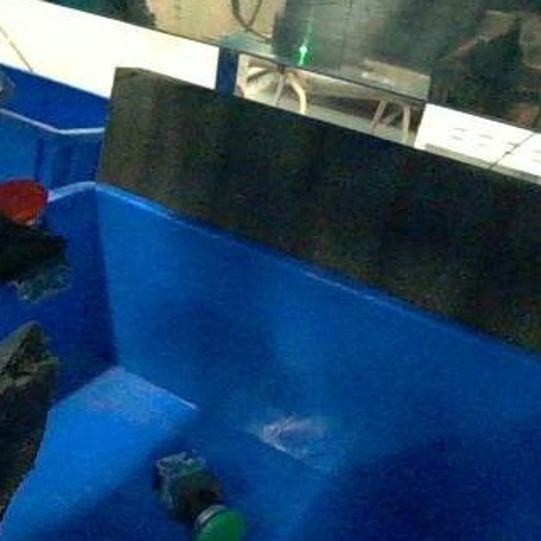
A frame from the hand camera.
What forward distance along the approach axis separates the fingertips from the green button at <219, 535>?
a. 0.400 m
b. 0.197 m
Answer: b
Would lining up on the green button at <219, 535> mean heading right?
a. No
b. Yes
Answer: a
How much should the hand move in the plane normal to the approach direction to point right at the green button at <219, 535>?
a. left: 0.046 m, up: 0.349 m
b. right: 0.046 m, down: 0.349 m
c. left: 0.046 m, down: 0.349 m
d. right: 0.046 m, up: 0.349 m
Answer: c
